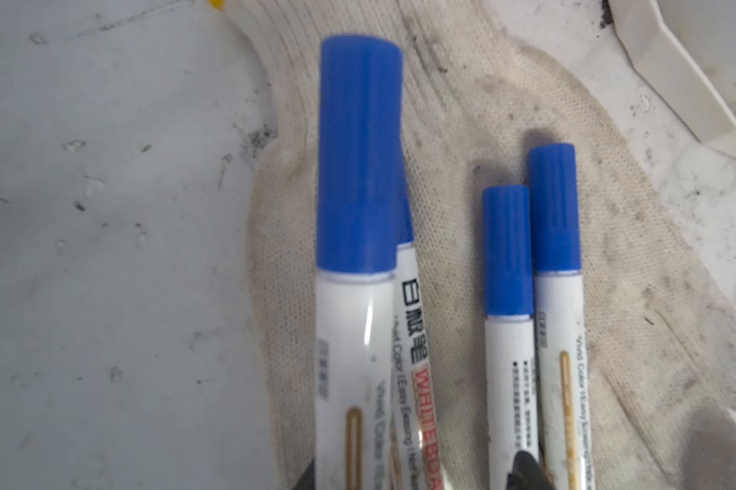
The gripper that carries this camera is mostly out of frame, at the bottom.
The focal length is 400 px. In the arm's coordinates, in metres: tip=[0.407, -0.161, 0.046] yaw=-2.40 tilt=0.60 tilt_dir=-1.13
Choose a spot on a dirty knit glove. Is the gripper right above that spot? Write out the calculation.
Dirty knit glove: pixel (636, 280)
Going straight down, the gripper lands at: (417, 463)
Gap right in the image ≈ 0.077 m
Gap up in the image ≈ 0.045 m
Image right, in the arm's axes = (cos(yaw), sin(yaw)) = (cos(-2.40), sin(-2.40)) = (-0.737, -0.675)
Image up, in the arm's axes = (-sin(yaw), cos(yaw)) = (0.675, -0.737)
Move = gap right × image right + gap up × image up = 0.077 × (-0.737, -0.675) + 0.045 × (0.675, -0.737) = (-0.026, -0.085) m
Goal = tip + move = (0.407, -0.161) + (-0.026, -0.085) = (0.381, -0.246) m
Length of the move = √((-0.026)² + (-0.085)²) = 0.089 m
Lined up (within 0.02 m)? 0.089 ≥ 0.02, so no
